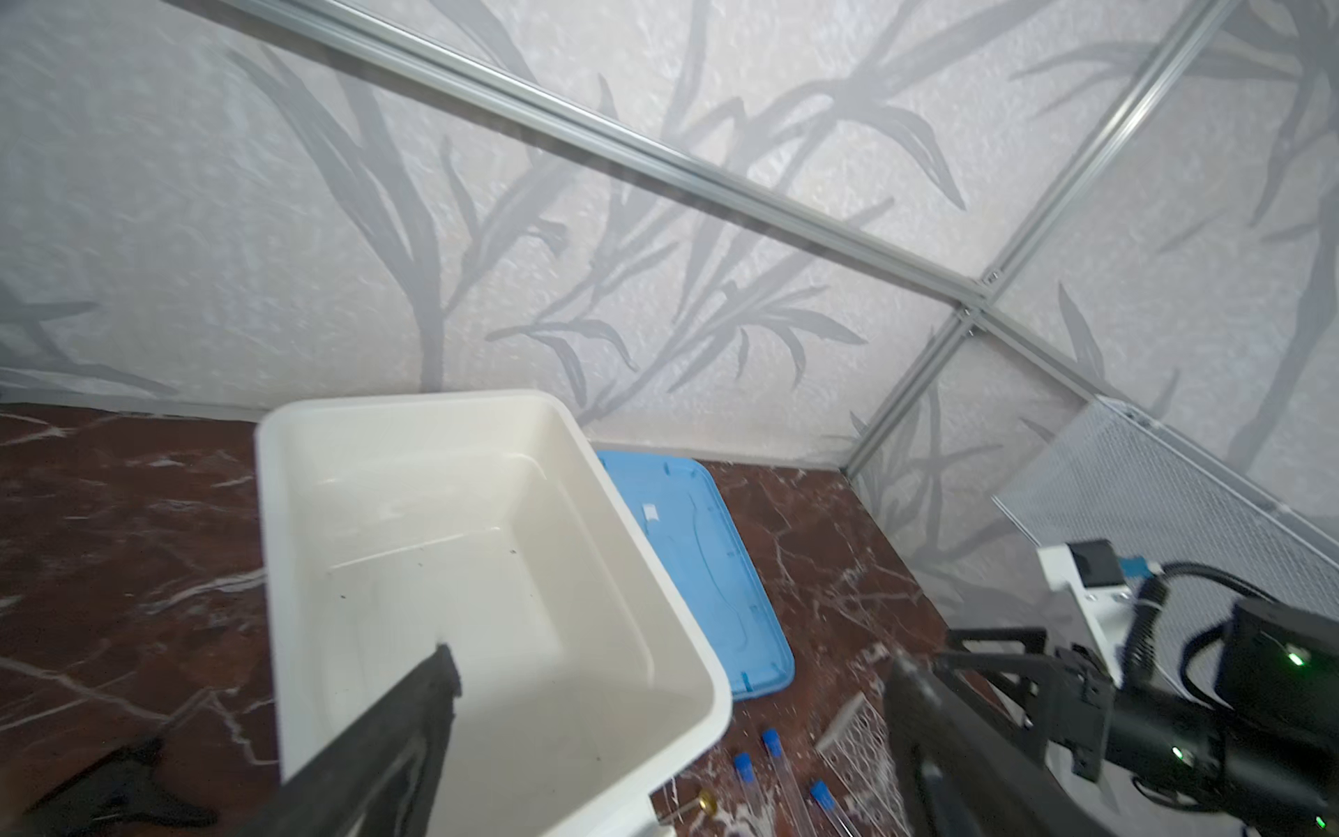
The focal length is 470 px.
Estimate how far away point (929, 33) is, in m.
0.54
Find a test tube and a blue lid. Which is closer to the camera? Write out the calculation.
Test tube: pixel (792, 797), depth ≈ 45.7 cm
Blue lid: pixel (667, 486), depth ≈ 70.5 cm
Compare the depths: 45.7 < 70.5
Closer to the camera: test tube
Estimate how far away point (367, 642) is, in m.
0.41
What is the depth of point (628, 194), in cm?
54.1
